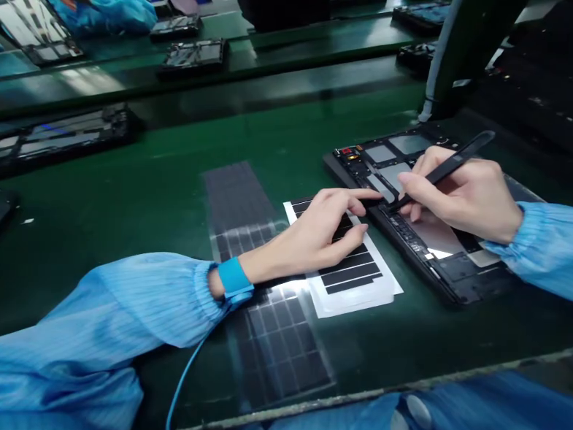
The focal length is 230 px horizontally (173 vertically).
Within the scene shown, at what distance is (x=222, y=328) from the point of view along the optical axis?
0.220 m

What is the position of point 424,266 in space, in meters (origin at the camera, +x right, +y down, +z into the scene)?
(0.119, 0.058, 0.190)

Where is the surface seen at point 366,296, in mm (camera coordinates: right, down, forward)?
(71, 95, 204)

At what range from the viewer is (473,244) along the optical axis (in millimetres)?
191

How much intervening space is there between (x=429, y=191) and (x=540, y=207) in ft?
0.275

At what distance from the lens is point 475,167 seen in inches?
5.64

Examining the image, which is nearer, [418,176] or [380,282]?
[418,176]

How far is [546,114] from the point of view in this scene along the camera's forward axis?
204mm

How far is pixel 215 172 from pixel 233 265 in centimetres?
19.2

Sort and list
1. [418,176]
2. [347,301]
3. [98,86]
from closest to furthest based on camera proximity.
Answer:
[418,176] → [347,301] → [98,86]

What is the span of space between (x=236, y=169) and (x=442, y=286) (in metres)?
0.295

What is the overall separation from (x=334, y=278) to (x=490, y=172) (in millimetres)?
168

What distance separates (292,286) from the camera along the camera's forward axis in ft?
0.745

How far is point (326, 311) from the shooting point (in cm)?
20.4

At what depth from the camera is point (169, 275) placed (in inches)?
7.62

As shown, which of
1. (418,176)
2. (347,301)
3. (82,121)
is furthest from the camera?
(82,121)

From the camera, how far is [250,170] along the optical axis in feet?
1.047

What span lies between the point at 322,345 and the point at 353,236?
0.120m

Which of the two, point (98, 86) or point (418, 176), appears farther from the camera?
point (98, 86)

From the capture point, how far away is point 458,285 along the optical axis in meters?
0.175

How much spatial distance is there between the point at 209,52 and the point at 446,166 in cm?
74.4

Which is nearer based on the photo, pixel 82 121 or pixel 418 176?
pixel 418 176

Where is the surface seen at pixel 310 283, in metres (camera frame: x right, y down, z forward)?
(0.023, 0.084, 0.221)
